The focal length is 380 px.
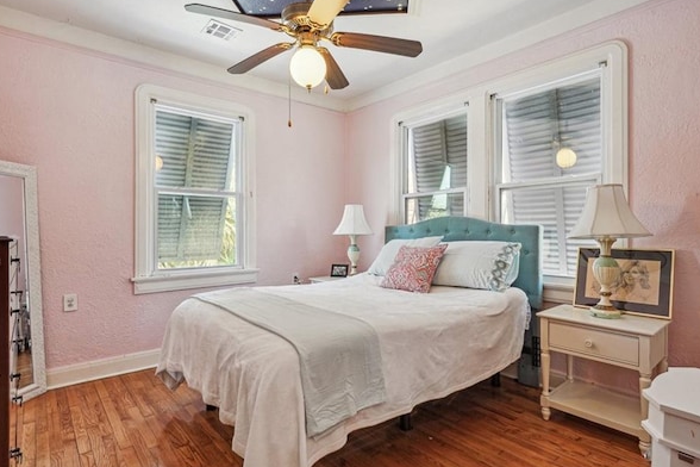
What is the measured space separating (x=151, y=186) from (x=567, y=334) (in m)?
3.26

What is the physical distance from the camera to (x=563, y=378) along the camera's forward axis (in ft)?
8.71

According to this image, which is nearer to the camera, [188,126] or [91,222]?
[91,222]

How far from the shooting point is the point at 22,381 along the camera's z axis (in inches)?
98.9

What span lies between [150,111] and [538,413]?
12.0 ft

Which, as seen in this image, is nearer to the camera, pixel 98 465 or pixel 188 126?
pixel 98 465

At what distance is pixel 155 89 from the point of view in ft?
10.6

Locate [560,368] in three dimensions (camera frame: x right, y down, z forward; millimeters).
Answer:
(1486, 955, 2683)

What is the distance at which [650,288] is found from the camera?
2.20 meters

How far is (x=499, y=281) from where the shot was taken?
2580 mm

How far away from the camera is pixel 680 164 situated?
2.18 meters

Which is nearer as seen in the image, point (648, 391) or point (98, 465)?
point (648, 391)

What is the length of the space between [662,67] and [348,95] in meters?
2.86

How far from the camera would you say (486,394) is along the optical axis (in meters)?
2.62

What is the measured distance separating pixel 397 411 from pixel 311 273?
2594 millimetres

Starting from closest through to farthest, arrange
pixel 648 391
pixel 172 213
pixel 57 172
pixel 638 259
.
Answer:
pixel 648 391, pixel 638 259, pixel 57 172, pixel 172 213

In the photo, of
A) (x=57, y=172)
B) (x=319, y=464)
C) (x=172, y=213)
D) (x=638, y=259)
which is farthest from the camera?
(x=172, y=213)

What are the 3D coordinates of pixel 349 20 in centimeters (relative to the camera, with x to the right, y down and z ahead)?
(0, -150, 271)

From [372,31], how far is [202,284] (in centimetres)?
255

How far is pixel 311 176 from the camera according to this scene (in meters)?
4.24

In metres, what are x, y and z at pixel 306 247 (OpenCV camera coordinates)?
(-0.48, 0.15, 4.21)

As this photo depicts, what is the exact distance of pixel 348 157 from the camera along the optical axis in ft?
14.9

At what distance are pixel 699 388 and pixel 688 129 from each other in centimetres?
159
